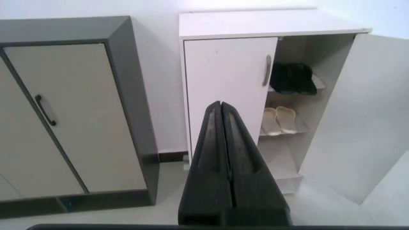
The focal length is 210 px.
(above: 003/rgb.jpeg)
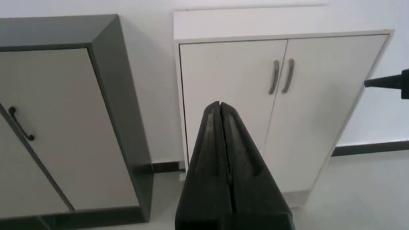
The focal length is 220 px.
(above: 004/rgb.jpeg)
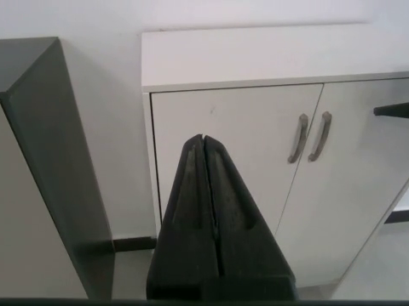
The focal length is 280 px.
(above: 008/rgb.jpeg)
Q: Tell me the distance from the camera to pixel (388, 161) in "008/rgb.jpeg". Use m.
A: about 0.461m
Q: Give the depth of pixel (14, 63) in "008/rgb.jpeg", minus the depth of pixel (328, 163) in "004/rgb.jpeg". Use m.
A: -0.640m
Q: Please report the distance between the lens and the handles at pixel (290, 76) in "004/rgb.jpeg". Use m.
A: about 0.475m
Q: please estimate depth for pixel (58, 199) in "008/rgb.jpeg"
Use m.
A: about 0.420m
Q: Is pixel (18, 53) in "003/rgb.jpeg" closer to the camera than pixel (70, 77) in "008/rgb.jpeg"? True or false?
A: true
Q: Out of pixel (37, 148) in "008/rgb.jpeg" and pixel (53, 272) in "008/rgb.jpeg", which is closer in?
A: pixel (37, 148) in "008/rgb.jpeg"
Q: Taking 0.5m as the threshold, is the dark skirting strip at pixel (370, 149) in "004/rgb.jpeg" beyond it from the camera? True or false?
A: true
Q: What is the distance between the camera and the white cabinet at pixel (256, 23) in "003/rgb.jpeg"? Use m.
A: about 0.513m
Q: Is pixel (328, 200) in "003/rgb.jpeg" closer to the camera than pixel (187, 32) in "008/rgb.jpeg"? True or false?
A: false
